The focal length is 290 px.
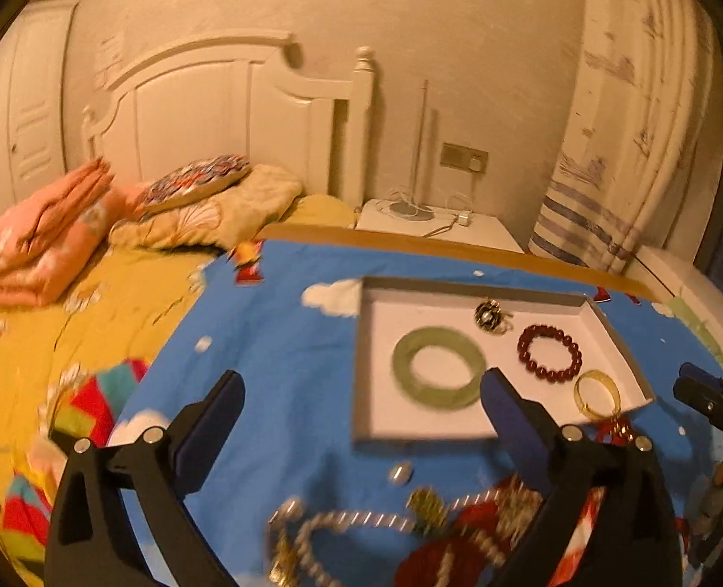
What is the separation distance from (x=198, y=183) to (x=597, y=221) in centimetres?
115.8

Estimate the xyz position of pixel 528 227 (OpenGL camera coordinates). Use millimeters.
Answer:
(681, 268, -1049)

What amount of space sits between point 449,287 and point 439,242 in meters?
0.17

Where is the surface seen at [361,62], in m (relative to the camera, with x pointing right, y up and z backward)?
(0.000, 0.750, -0.744)

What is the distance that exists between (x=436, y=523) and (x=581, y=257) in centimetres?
88.1

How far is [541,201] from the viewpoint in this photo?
0.98 m

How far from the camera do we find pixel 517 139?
0.87m

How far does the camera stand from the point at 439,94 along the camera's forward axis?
82.4 cm

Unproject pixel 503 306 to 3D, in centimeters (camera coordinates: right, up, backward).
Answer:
(15.9, -1.5, -30.4)

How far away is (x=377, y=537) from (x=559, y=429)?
128 millimetres

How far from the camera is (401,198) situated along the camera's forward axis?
1.05 meters

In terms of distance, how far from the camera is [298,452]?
169 mm

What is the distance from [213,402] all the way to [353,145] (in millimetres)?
989

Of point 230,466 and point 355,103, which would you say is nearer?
point 230,466

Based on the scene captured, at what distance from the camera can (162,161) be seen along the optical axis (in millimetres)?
997

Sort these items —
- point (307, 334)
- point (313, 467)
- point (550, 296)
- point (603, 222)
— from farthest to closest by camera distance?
point (603, 222)
point (550, 296)
point (307, 334)
point (313, 467)

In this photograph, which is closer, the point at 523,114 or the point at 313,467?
the point at 313,467

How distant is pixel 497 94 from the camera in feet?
2.57

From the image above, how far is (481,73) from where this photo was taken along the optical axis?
0.75 metres

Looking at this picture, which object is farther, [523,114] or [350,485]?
[523,114]

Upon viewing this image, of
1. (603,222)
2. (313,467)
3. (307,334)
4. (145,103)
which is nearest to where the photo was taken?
(313,467)

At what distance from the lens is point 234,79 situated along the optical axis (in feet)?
2.61

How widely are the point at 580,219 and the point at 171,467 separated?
956mm
